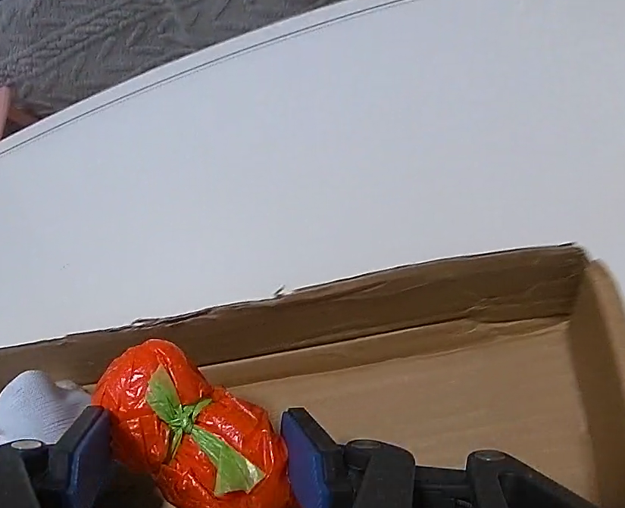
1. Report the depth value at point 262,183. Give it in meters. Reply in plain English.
The camera sees point 262,183 at a depth of 0.274 meters.
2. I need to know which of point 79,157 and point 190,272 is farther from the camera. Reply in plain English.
Of point 79,157 and point 190,272, the one farther from the camera is point 79,157.
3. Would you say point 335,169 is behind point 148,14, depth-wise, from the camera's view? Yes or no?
No.
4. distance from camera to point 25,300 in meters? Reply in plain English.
Point 25,300 has a depth from the camera of 0.286 meters.
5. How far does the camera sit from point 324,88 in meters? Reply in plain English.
Point 324,88 has a depth from the camera of 0.296 meters.
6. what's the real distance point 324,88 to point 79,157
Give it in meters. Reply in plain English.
Point 79,157 lies at a distance from point 324,88 of about 0.164 meters.
